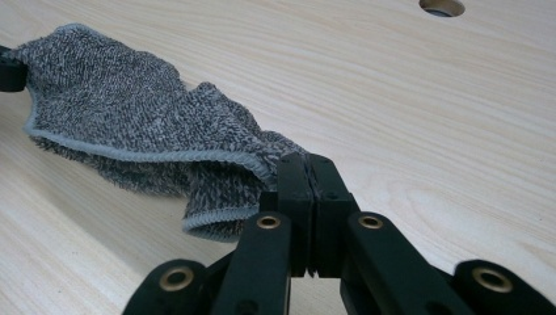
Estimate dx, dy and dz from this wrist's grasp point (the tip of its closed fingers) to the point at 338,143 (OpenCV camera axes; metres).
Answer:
(0.038, -0.019, 0.105)

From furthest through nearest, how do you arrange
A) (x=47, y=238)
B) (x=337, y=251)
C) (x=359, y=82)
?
(x=359, y=82) > (x=47, y=238) > (x=337, y=251)

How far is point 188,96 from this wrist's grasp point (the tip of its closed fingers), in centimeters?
9.4

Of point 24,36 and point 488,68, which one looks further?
point 24,36

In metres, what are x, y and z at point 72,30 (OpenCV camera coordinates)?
(-0.141, -0.088, 0.196)

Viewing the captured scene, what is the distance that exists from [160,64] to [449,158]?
22.2cm

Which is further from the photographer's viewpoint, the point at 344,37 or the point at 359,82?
the point at 344,37

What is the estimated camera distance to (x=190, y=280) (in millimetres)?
57

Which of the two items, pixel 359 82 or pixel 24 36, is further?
pixel 24 36

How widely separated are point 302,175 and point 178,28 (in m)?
0.29

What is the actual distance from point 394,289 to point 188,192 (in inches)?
5.84

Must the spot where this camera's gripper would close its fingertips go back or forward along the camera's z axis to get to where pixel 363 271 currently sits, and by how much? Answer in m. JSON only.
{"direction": "back", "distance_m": 0.051}

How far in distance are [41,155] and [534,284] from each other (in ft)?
1.11

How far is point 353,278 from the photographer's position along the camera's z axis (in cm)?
7.1

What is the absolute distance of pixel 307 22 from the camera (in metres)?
0.31

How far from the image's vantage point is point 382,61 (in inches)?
10.76

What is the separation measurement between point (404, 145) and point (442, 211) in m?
0.06

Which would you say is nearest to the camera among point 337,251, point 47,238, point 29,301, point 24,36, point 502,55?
point 337,251

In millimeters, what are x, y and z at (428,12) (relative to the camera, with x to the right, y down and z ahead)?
(173, -166, 322)

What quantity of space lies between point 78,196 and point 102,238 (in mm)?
41

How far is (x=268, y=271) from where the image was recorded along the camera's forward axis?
5.6 centimetres

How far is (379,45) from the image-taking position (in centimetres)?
28.8

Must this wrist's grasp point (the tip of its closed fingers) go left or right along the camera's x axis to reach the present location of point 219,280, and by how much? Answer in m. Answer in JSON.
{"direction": "left", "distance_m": 0.022}

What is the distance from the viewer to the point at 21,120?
0.24 meters

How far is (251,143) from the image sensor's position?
0.13 m

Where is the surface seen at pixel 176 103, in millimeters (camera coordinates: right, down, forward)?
(-59, -33, 167)

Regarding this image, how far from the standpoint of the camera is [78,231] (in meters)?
0.18
